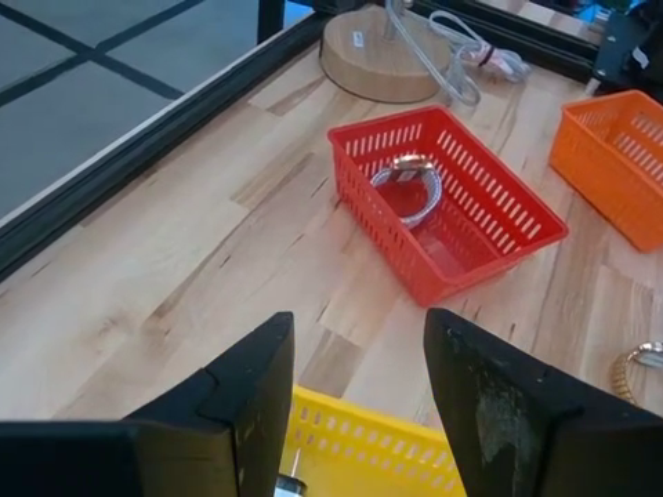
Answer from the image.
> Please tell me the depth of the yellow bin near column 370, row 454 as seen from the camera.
about 0.232 m
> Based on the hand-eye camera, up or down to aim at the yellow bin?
down
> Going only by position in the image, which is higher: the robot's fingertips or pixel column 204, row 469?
the robot's fingertips
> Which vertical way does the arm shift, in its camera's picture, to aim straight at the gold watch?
down
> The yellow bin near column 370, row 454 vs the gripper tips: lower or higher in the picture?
lower
